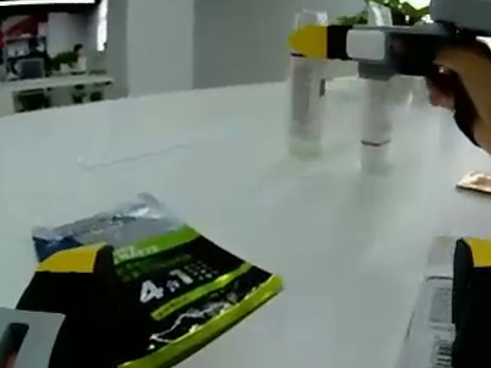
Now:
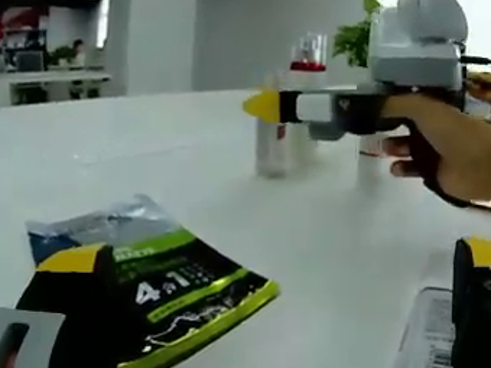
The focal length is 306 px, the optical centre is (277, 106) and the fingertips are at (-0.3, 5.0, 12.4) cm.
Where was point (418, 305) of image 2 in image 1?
[423, 294]
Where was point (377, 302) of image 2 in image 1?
[384, 293]
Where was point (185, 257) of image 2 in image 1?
[189, 255]
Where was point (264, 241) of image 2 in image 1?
[270, 238]
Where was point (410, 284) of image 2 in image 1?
[416, 273]
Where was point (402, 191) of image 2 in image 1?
[410, 181]
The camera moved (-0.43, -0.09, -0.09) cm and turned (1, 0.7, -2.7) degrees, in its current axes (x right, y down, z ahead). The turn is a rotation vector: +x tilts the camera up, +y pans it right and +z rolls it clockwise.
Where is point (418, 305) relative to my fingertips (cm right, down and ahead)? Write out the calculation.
Match in image 1: (423, 294)
Lens distortion: too large to triangulate
Estimated depth ≈ 13.5 cm
Right of the camera ≈ 8.1 cm
Down from the camera ≈ 11.5 cm
From the fingertips = (right, down, depth) − fingertips = (8.1, 11.5, 13.5) − (-0.3, 5.0, 12.4) = (8.4, 6.5, 1.1) cm
Between the fingers? no
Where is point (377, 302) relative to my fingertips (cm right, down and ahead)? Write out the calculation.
Match in image 1: (384, 293)
Lens distortion: too large to triangulate
Estimated depth ≈ 14.2 cm
Right of the camera ≈ 5.7 cm
Down from the camera ≈ 11.3 cm
From the fingertips = (right, down, depth) − fingertips = (5.7, 11.3, 14.2) − (-0.3, 5.0, 12.4) = (6.0, 6.3, 1.8) cm
Between the fingers? no
